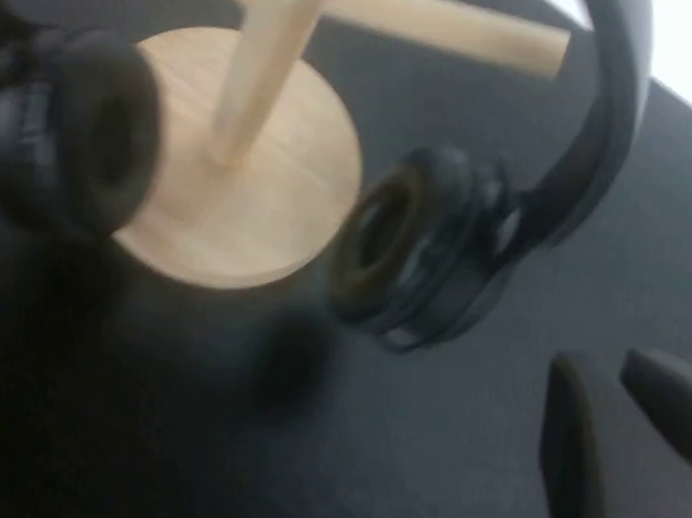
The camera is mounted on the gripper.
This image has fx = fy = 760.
Work out how far the surface at (235, 422) is from the surface at (213, 49). 0.185 metres
How far away from the viewer does the surface at (275, 298) sit? 0.339 metres
Which has more distance from the camera: the surface at (213, 49) or the surface at (406, 222)? The surface at (213, 49)
I want to know how far the surface at (34, 266) is from the camera. 0.311 metres
Work out how far the surface at (235, 422) is from the camera's viewpoint. 0.311 metres
Say the depth of the surface at (69, 0). 0.372 metres
